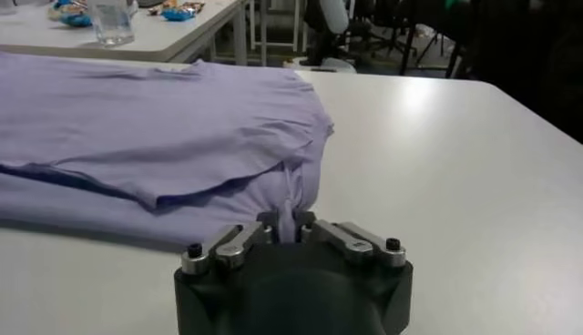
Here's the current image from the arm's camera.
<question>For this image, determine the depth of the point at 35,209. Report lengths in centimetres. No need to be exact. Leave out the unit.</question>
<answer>25</answer>
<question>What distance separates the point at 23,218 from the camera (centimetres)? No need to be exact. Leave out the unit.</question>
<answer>25</answer>
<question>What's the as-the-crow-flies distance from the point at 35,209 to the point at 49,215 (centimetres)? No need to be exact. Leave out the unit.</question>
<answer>1</answer>
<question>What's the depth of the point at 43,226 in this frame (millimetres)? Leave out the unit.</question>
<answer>255</answer>
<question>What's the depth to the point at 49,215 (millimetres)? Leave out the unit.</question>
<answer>255</answer>
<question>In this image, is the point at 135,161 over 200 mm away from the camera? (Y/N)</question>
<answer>Y</answer>
